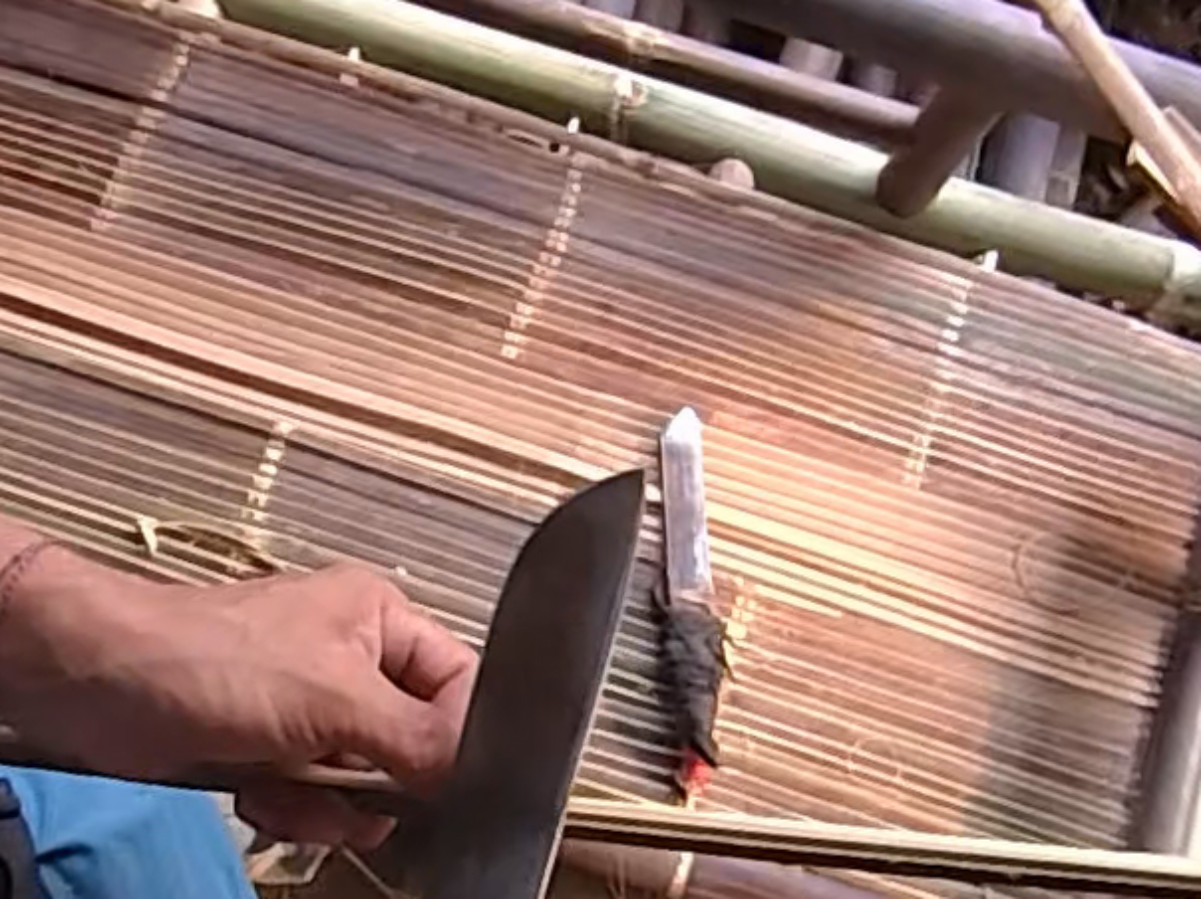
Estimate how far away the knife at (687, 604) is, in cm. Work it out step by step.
Opposite edges: (667, 422), (707, 785)
Physical size across the line of sight ≈ 30.6 cm
Size in the image = √((707 - 667)² + (785 - 422)²) = 365 px
Focal length ≈ 1180 px
Distance = focal length · physical size / size in the image = 1180 · 30.6 / 365 = 98.9 cm
